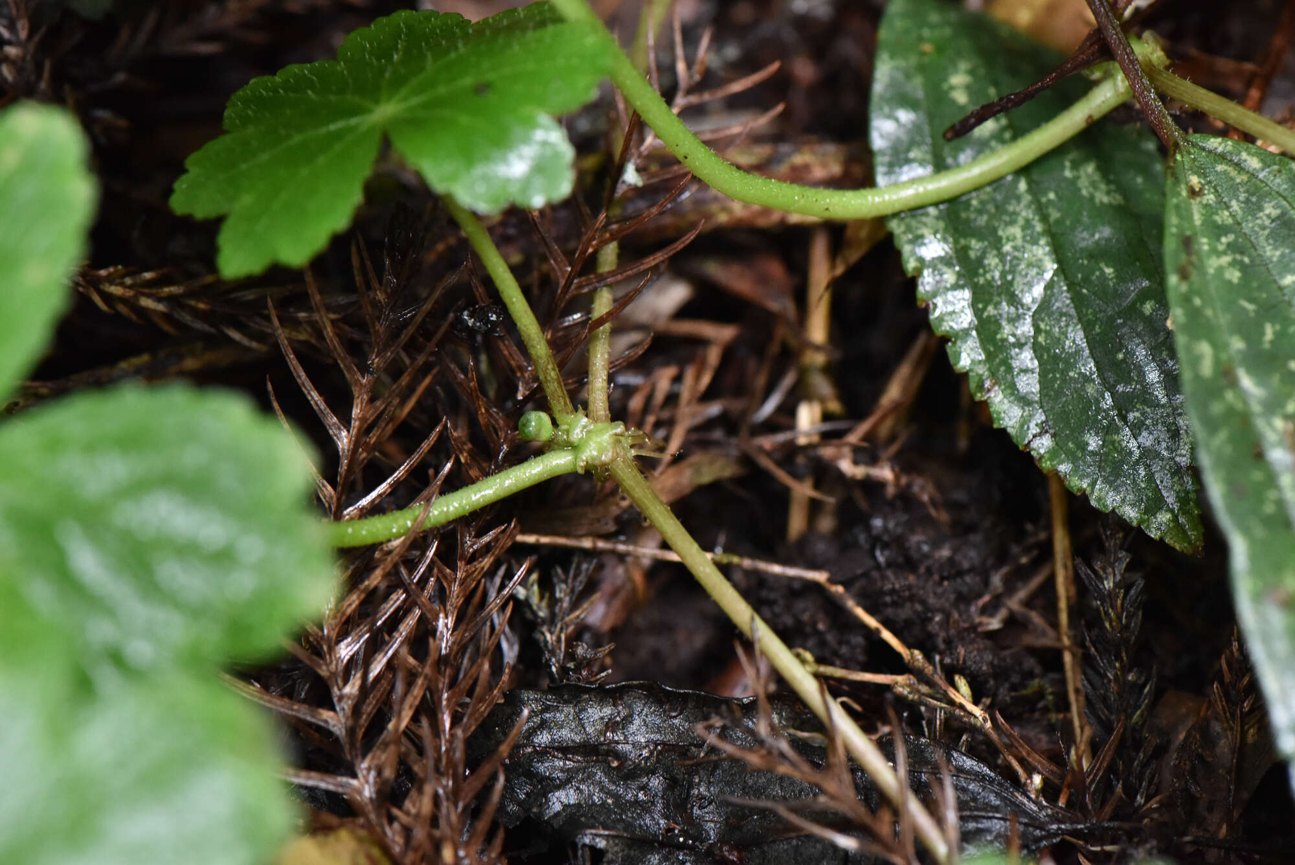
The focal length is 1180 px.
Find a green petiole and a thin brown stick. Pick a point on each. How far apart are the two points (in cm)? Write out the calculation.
Green petiole: pixel (514, 310), depth ≈ 9.4 cm
Thin brown stick: pixel (1066, 601), depth ≈ 10.5 cm
Offset in the image plane ≈ 5.4 cm
Depth offset = 10.5 - 9.4 = 1.1 cm
Straight-line distance = √(offset in the image plane² + depth offset²) = √(5.4² + 1.1²) = 5.5 cm
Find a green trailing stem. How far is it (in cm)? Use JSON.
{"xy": [454, 500], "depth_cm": 9.2}
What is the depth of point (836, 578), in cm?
10.8
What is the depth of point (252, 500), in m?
0.07
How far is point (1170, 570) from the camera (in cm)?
10.6
